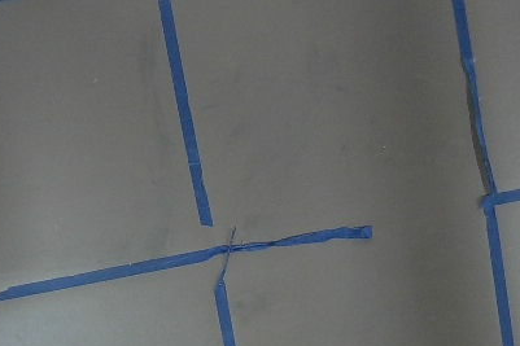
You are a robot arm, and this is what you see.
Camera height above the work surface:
50 cm
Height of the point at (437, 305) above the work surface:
0 cm
